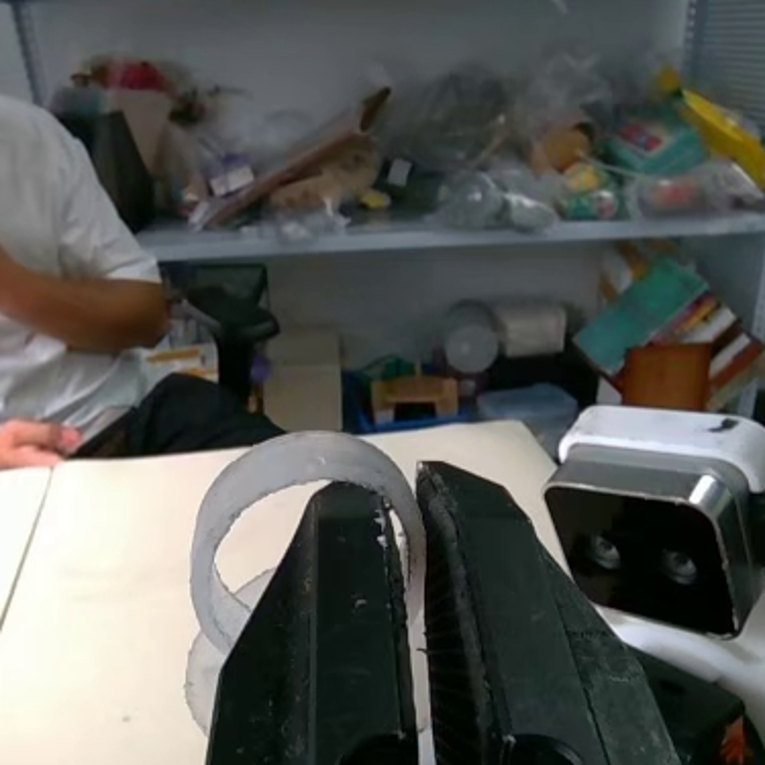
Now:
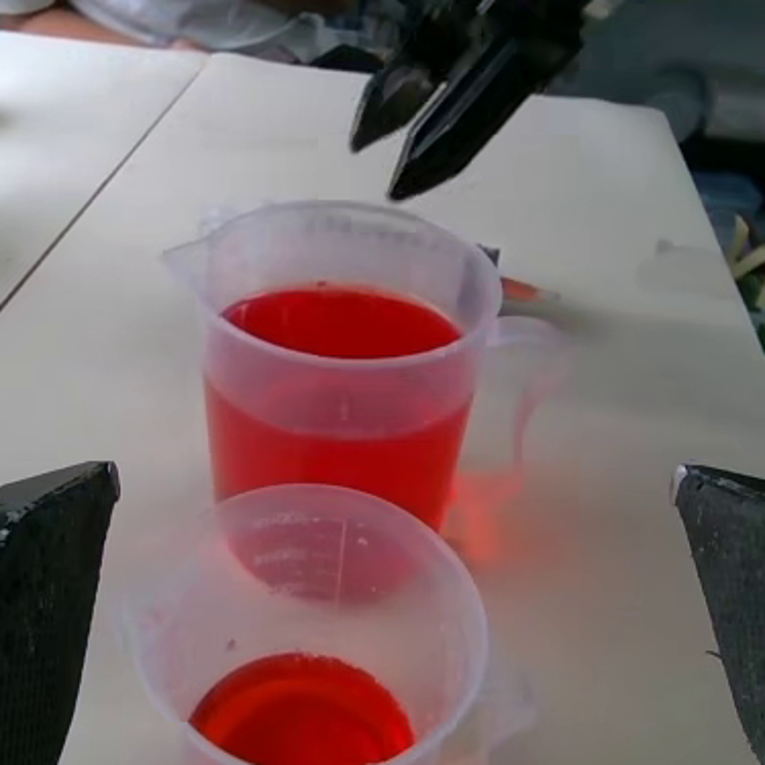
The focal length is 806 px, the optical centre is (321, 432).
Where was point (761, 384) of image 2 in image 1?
out of view
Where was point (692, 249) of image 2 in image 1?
hidden
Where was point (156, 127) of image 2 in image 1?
[15, 592]
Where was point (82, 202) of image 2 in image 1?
out of view
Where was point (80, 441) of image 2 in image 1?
out of view
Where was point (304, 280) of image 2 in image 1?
out of view
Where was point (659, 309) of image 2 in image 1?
hidden
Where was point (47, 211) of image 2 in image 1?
out of view
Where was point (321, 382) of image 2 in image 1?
out of view
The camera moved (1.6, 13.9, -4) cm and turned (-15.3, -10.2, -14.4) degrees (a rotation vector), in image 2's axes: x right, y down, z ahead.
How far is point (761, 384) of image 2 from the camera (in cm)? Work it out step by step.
Same point in image 1: out of view, so can't triangulate
Depth by eye ≈ 38.3 cm
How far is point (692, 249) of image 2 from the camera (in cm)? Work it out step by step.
Same point in image 1: hidden, so can't triangulate
Depth by eye ≈ 47.9 cm
